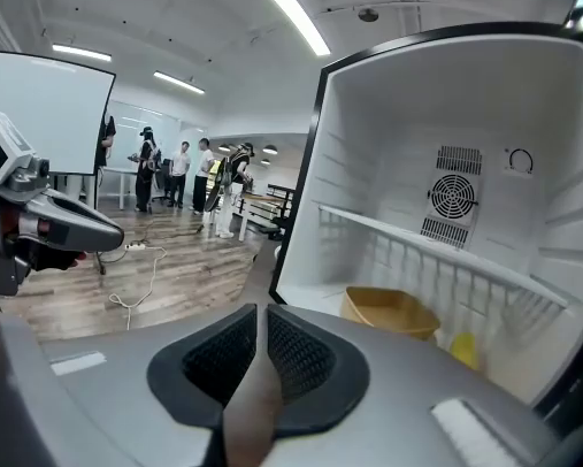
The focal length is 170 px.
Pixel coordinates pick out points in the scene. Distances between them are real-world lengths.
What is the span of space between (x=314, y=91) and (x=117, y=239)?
3.73m

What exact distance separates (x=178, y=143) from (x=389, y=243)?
16.453ft

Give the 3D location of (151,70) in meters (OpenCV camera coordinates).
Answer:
(-3.116, -3.761, 2.173)

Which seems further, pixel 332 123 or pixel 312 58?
pixel 312 58

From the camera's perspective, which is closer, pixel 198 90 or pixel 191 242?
pixel 191 242

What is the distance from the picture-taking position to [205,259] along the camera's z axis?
75.31 inches

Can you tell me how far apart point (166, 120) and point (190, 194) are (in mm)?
2086

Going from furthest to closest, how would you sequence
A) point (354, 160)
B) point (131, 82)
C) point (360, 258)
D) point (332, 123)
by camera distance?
point (131, 82) > point (360, 258) > point (354, 160) > point (332, 123)

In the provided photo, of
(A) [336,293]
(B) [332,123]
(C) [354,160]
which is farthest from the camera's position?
(A) [336,293]

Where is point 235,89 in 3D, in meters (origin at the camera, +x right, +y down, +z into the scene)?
(-1.358, -3.771, 3.477)

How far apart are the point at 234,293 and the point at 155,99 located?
4.74 metres

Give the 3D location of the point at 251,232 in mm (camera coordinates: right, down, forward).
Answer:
(-803, -4, 3419)

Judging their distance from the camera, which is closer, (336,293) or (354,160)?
(354,160)

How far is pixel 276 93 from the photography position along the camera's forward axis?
300.9 centimetres

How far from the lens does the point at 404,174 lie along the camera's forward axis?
0.34 metres

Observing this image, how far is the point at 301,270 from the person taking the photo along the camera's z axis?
0.34 meters

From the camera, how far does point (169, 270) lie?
4.770ft

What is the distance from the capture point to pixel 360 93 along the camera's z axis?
0.26m

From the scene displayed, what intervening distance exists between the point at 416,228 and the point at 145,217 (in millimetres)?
3517

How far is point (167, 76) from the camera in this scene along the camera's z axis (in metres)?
2.10

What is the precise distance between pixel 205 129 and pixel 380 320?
534.1cm

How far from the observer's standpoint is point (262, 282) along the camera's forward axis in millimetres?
448

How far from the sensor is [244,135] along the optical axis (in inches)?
143.26
